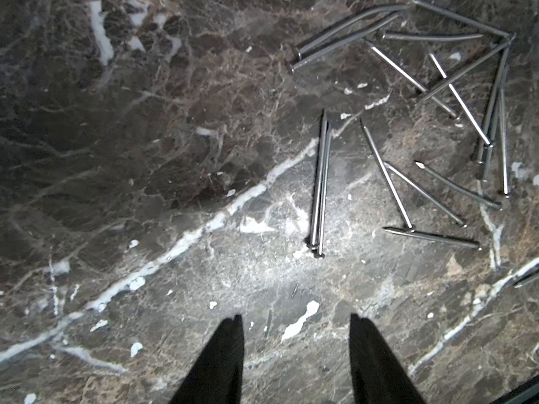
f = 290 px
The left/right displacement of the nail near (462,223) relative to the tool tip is 0.110 metres right.
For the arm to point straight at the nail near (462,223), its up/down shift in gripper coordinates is 0.029 metres down.
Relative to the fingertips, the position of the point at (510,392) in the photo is lower.
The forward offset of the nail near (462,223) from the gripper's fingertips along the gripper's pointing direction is 0.093 metres.
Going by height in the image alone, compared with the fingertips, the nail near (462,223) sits higher.
